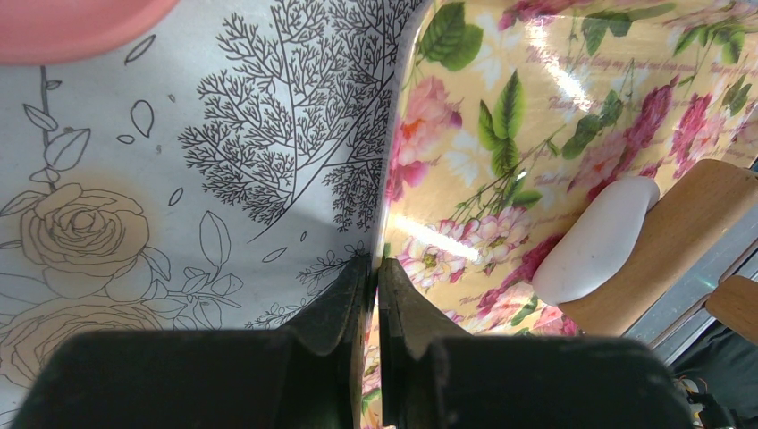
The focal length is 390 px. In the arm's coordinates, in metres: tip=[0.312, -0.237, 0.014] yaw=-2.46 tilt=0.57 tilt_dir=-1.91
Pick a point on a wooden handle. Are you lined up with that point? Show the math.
Wooden handle: at (711, 197)
Going straight down, the gripper lands at: (372, 263)
Offset right in the picture ≈ 0.164 m
Offset up in the picture ≈ 0.006 m
Picture right, in the arm's axes = (cos(yaw), sin(yaw)) = (cos(-2.46), sin(-2.46)) = (-0.777, -0.630)
Picture up, in the arm's axes = (-sin(yaw), cos(yaw)) = (0.630, -0.777)
Move = offset right × picture right + offset up × picture up = 0.164 × (-0.777, -0.630) + 0.006 × (0.630, -0.777) = (-0.124, -0.108) m
New position = tip + move = (0.312, -0.237) + (-0.124, -0.108) = (0.188, -0.345) m
Distance to move = √((-0.124)² + (-0.108)²) = 0.164 m
Lined up (within 0.02 m)? 0.164 ≥ 0.02, so no
